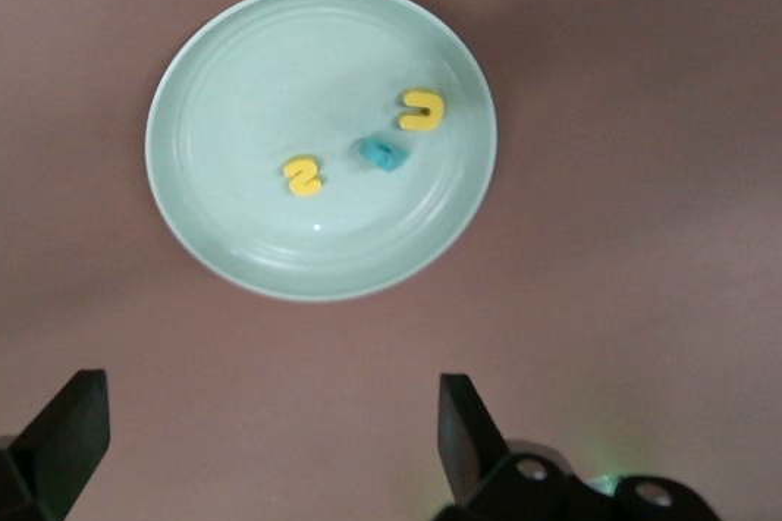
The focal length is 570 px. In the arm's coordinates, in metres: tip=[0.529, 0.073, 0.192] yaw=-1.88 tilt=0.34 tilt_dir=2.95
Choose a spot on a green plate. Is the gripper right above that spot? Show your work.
Green plate: pixel (241, 106)
Going straight down, the gripper lands at: (279, 136)
Gap right in the picture ≈ -0.021 m
Gap up in the picture ≈ 0.021 m
Picture right, in the arm's axes = (cos(yaw), sin(yaw)) = (cos(-1.88), sin(-1.88)) = (-0.304, -0.953)
Picture up, in the arm's axes = (-sin(yaw), cos(yaw)) = (0.953, -0.304)
Move = gap right × picture right + gap up × picture up = -0.021 × (-0.304, -0.953) + 0.021 × (0.953, -0.304) = (0.026, 0.014) m
Goal = tip + move = (0.529, 0.073) + (0.026, 0.014) = (0.555, 0.087) m
Length of the move = √(0.026² + 0.014²) = 0.030 m
Lined up (within 0.02 m)? 0.030 ≥ 0.02, so no
